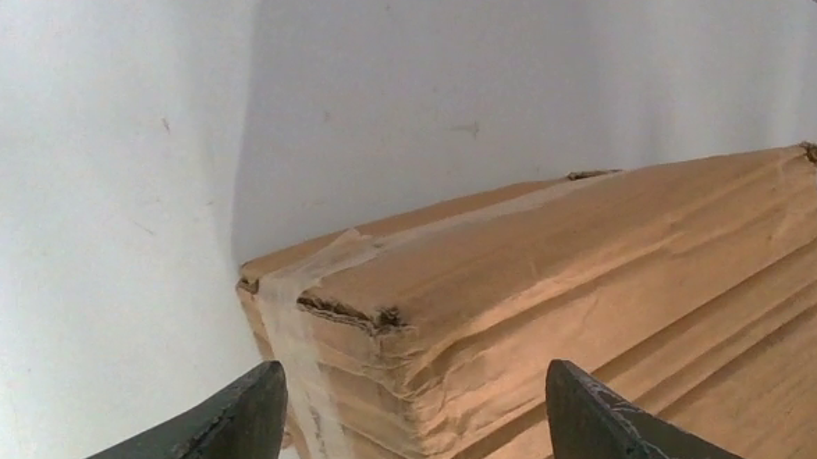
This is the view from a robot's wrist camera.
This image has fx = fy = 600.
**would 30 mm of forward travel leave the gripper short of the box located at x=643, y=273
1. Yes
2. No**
1

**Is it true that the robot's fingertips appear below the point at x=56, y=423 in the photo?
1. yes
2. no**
2

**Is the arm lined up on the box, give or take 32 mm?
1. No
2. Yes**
1

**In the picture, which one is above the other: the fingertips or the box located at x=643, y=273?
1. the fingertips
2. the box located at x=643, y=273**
2

